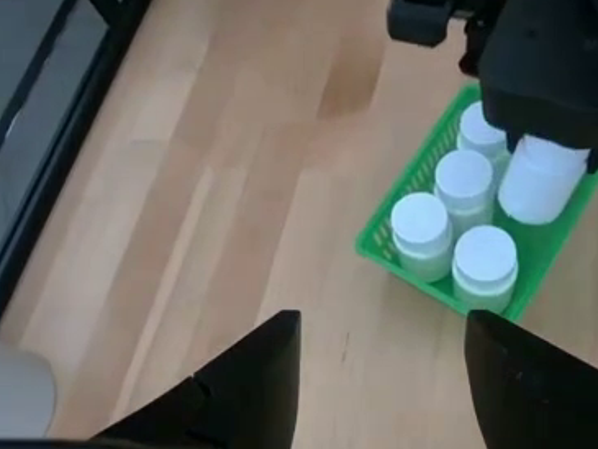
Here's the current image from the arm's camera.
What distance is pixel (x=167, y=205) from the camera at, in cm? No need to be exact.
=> 49
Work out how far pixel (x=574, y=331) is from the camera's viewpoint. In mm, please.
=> 347
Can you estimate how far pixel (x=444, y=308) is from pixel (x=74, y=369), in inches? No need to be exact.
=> 12
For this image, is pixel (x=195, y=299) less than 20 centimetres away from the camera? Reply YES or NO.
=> NO
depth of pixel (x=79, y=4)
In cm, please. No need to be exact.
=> 217
